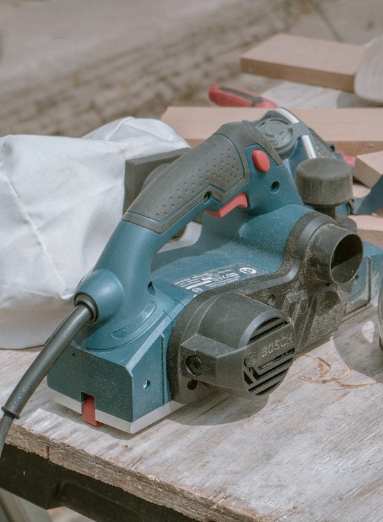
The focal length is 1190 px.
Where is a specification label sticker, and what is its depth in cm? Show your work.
Position in the image: (216, 278)
Opposite edges: (174, 285), (262, 271)
Apparent span = sqrt((262 - 174)^2 + (285 - 271)^2) = 89 px
Actual span: about 7.0 cm
Distance = focal length * actual span / apparent span = 1190 * 7.0 / 89 = 93.6 cm
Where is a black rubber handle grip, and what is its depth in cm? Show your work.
Position in the image: (198, 177)
Opposite edges: (133, 222), (261, 134)
Apparent span = sqrt((261 - 133)^2 + (222 - 134)^2) = 155 px
Actual span: about 12.0 cm
Distance = focal length * actual span / apparent span = 1190 * 12.0 / 155 = 92.1 cm
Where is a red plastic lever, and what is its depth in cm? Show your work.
Position in the image: (231, 205)
Opposite edges: (210, 215), (246, 198)
Apparent span = sqrt((246 - 210)^2 + (215 - 198)^2) = 40 px
Actual span: about 3.2 cm
Distance = focal length * actual span / apparent span = 1190 * 3.2 / 40 = 95.2 cm
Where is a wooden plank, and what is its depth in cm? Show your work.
Position in the image: (305, 60)
Opposite edges: (242, 55), (358, 65)
Apparent span = sqrt((358 - 242)^2 + (65 - 55)^2) = 116 px
Actual span: about 16.3 cm
Distance = focal length * actual span / apparent span = 1190 * 16.3 / 116 = 167.2 cm
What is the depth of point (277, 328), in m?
0.89
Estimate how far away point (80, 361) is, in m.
0.88
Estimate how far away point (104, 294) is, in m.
0.87
